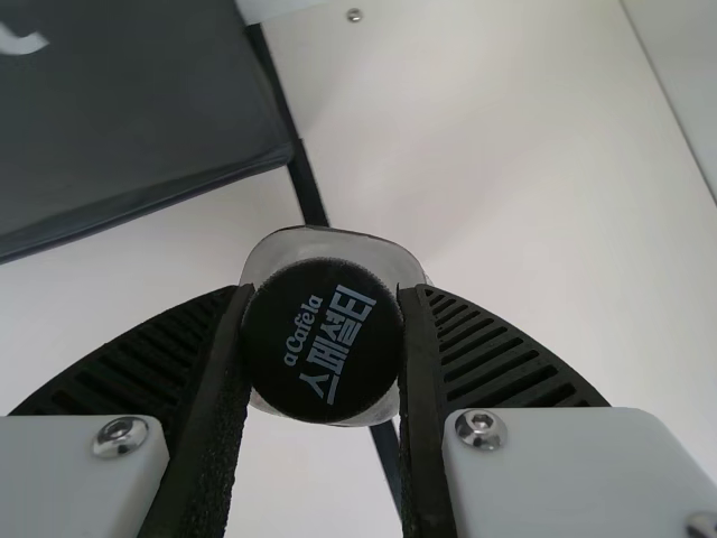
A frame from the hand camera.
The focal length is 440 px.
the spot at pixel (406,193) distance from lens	35.2 cm.
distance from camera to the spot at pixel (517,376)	8.0 cm.
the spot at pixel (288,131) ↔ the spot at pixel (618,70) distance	28.3 cm.
